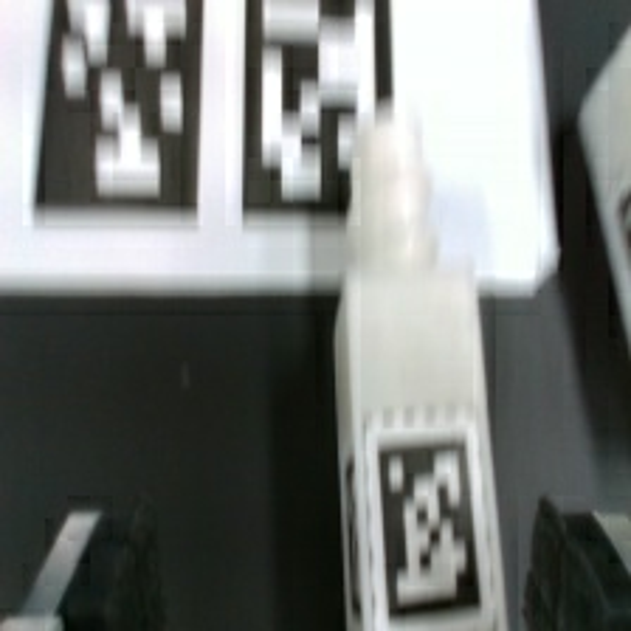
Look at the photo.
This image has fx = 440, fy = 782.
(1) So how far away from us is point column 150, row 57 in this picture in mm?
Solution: Approx. 140 mm
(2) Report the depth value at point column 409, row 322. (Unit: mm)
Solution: Approx. 101 mm
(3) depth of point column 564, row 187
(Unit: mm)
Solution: Approx. 143 mm
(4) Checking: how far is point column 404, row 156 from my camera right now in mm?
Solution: Approx. 112 mm
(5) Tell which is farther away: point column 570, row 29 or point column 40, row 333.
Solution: Point column 570, row 29
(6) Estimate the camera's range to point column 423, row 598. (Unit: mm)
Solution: Approx. 92 mm
